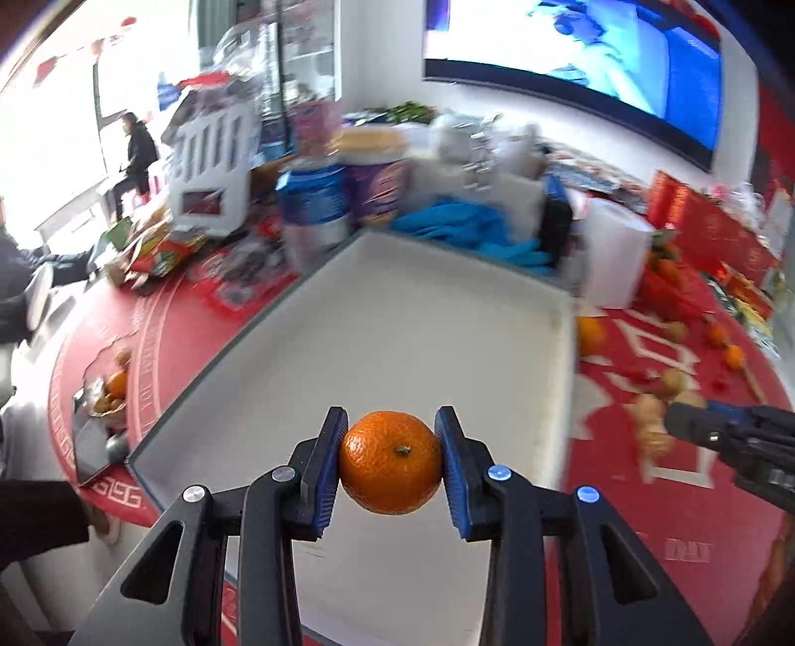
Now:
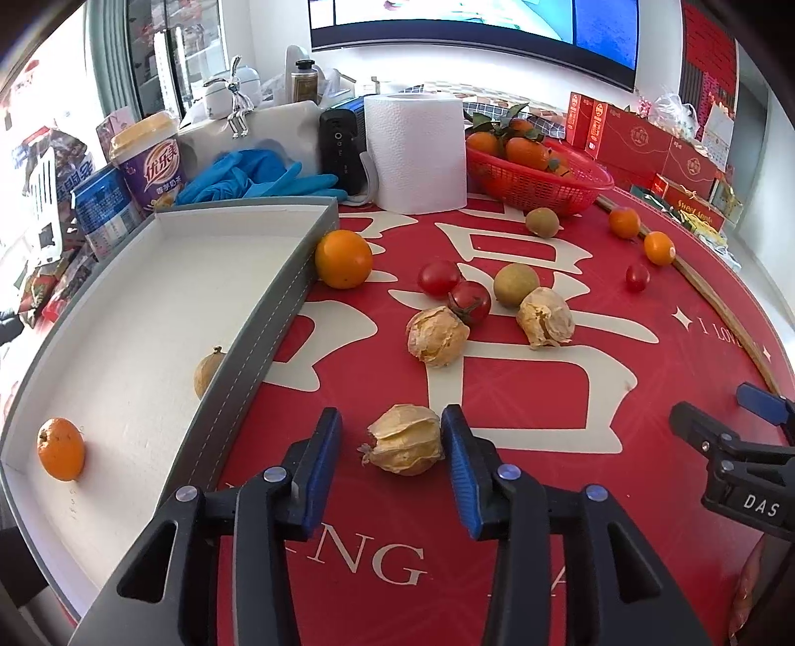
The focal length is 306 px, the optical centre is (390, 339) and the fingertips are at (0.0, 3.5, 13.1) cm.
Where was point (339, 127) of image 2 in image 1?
[562, 217]
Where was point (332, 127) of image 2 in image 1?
[556, 214]
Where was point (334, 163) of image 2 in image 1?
[550, 244]
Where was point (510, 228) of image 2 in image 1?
[654, 331]
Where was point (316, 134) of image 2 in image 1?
[541, 215]
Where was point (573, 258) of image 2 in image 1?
[690, 361]
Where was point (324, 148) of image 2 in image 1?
[544, 229]
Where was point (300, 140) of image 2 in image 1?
[526, 214]
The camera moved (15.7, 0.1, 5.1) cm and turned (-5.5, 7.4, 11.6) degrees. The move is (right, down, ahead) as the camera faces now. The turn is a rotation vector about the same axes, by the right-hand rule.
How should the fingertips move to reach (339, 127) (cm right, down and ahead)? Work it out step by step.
Match in image 1: (562, 217)
Lens distortion: too large to triangulate
Depth ≈ 21.3 cm
Right of the camera ≈ -4.4 cm
Down from the camera ≈ -18.1 cm
Offset = (right, down, depth) - fingertips = (-4.4, -18.1, 21.3) - (0.0, 3.5, 13.1) = (-4.4, -21.6, 8.2) cm
Between the fingers? no
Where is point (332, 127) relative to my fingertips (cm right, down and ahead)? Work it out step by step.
Match in image 1: (556, 214)
Lens distortion: too large to triangulate
Depth ≈ 21.3 cm
Right of the camera ≈ -4.9 cm
Down from the camera ≈ -18.2 cm
Offset = (right, down, depth) - fingertips = (-4.9, -18.2, 21.3) - (0.0, 3.5, 13.1) = (-4.9, -21.7, 8.2) cm
Between the fingers? no
